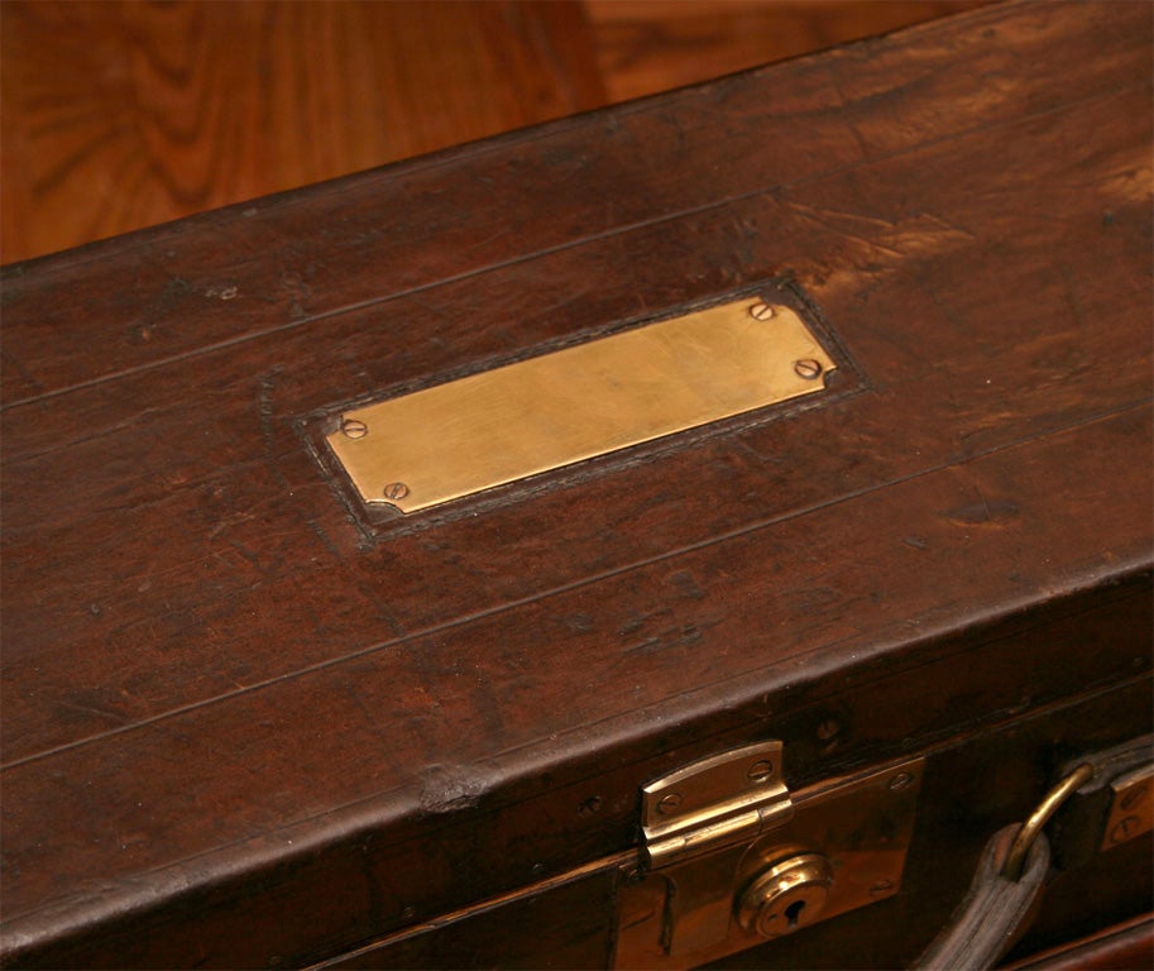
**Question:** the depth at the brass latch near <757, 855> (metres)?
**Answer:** approximately 0.52 m

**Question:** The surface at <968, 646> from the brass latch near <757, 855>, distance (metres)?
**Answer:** approximately 0.06 m

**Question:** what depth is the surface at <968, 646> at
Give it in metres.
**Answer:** approximately 0.50 m

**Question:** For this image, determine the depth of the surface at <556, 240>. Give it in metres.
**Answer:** approximately 0.56 m

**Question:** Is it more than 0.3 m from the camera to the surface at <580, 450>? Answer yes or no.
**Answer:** yes

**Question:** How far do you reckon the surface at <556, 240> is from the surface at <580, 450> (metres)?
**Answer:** approximately 0.06 m

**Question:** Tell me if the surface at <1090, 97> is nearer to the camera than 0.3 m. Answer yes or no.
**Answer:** no

